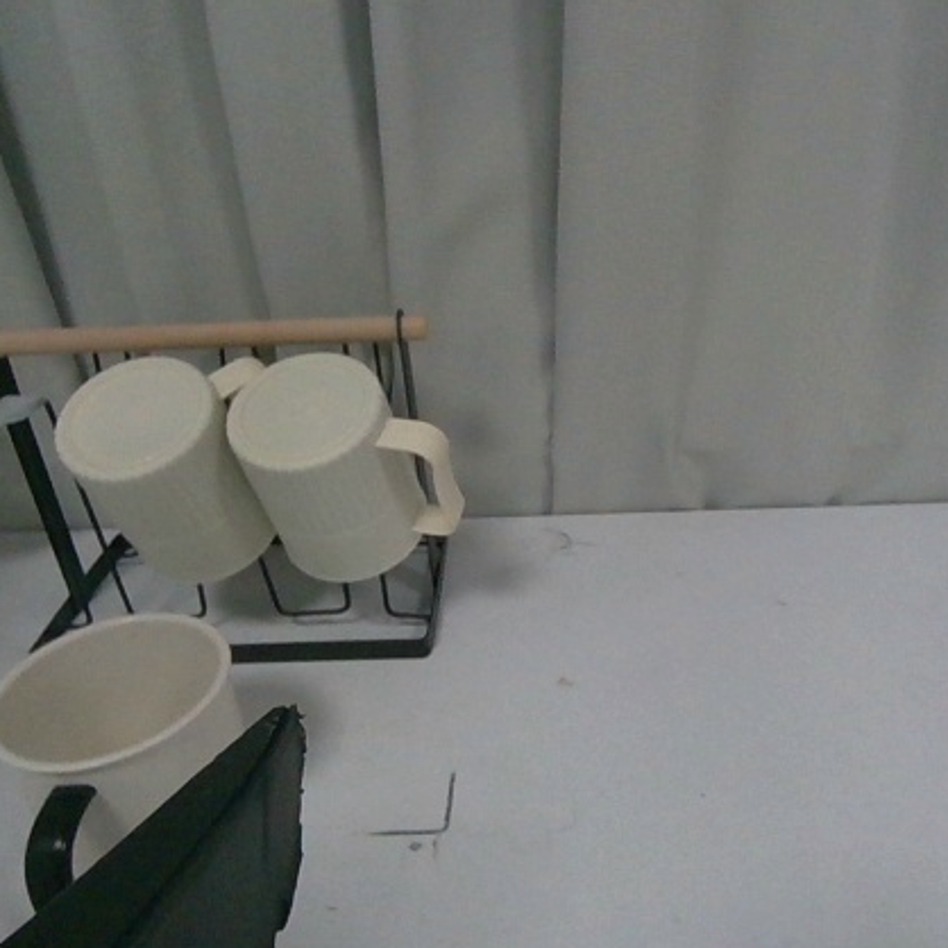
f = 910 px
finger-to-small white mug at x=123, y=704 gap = 381 millimetres
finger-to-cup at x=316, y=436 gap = 337 millimetres
